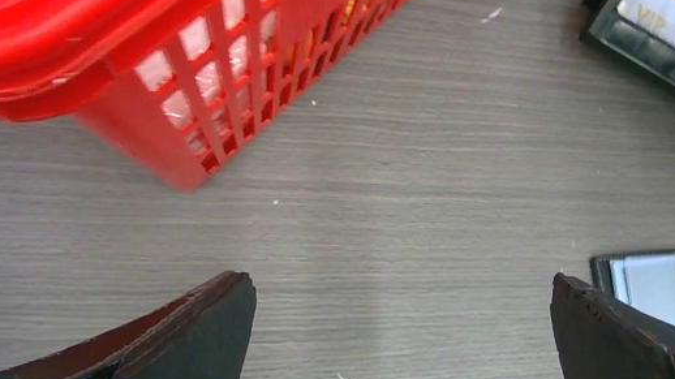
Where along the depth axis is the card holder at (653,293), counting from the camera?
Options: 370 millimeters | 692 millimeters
370 millimeters
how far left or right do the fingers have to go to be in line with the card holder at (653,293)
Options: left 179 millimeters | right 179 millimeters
right 179 millimeters
